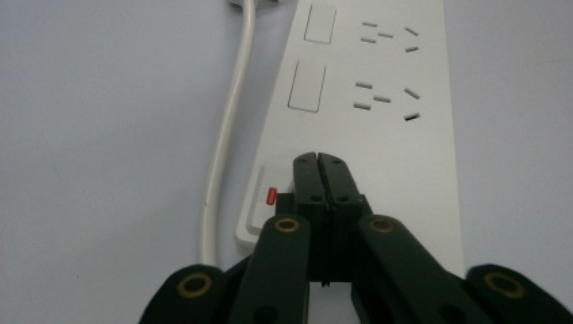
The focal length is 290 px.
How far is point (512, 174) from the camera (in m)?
0.15
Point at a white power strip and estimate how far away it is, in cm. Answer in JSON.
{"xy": [361, 108], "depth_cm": 13.2}
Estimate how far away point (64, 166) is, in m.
0.14
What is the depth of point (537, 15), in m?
0.21
